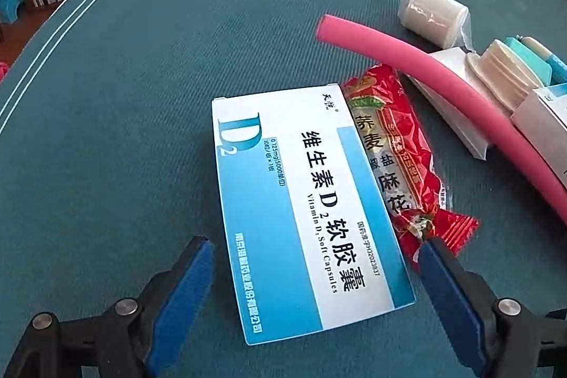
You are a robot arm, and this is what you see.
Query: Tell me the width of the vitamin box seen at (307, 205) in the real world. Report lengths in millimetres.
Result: 65
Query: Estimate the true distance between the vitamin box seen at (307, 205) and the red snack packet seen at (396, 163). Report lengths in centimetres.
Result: 4.6
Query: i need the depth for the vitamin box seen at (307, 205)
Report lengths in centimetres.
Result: 12.6
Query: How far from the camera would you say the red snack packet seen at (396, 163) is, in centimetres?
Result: 14.2
